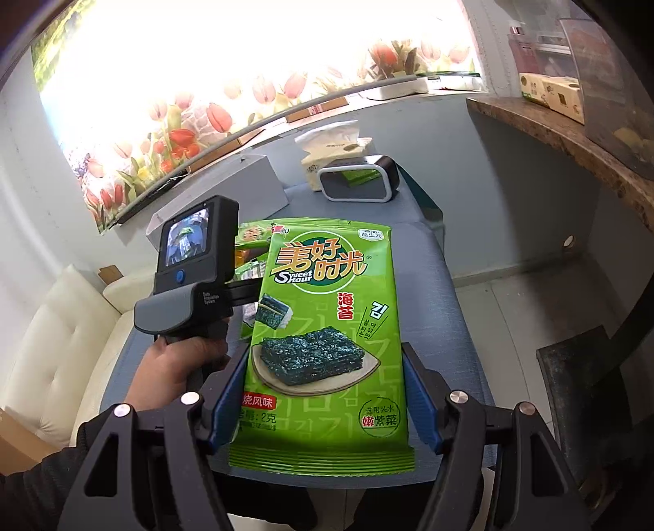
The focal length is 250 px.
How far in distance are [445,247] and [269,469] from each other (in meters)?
0.87

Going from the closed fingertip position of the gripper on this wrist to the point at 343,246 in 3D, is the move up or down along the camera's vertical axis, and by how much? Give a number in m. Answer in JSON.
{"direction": "up", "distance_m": 0.057}

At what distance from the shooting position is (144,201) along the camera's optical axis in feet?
2.37

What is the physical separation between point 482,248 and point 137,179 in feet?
4.06

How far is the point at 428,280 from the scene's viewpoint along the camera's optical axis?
0.26 m

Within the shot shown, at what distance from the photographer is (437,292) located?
0.24 m

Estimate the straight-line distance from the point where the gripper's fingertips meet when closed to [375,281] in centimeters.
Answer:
4.6

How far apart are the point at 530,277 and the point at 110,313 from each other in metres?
2.13

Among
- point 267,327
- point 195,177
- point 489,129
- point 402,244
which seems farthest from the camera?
point 195,177

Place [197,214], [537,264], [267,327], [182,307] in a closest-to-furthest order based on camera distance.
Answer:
[267,327] < [182,307] < [197,214] < [537,264]

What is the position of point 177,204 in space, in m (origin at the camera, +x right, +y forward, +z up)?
(-0.378, 0.557, 0.202)

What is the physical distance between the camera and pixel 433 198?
675 millimetres

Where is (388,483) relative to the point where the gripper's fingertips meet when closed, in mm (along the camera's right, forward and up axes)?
(48, 7, -111)

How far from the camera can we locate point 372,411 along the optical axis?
0.300 ft

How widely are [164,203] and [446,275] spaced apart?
35.78 inches

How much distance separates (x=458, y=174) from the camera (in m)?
0.61

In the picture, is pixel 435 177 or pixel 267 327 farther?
pixel 435 177

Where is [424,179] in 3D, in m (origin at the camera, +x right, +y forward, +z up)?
(0.293, 0.637, 0.295)

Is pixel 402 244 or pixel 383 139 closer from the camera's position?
pixel 402 244

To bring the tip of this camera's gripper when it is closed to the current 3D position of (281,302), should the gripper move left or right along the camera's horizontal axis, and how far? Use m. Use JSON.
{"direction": "left", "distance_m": 0.022}

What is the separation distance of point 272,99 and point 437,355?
0.66m

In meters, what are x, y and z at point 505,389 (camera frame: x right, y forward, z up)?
(0.593, 0.595, -0.348)

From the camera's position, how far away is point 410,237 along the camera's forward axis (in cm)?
31.6

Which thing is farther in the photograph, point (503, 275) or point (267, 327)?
point (503, 275)

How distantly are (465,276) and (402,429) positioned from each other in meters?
0.95

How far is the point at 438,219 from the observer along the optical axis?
688 millimetres

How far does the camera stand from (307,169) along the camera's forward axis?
0.48 meters
